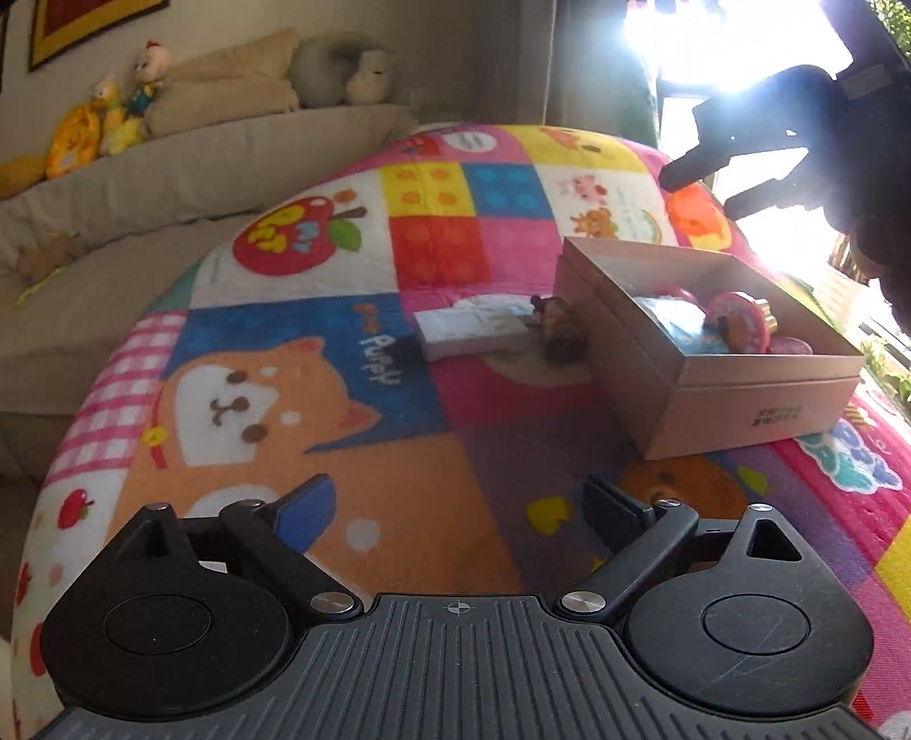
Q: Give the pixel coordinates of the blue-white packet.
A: (684,322)
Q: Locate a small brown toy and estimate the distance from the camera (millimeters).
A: (558,328), 291 millimeters
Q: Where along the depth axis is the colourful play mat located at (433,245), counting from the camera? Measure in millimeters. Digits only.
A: 416
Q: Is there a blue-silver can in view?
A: Nope.
